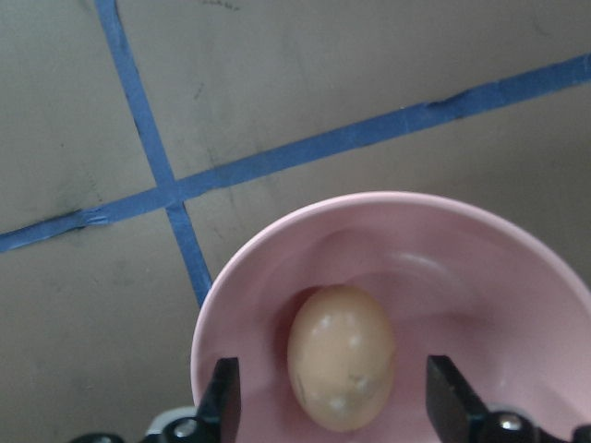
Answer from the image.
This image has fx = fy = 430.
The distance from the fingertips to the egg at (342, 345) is 1.3 centimetres.
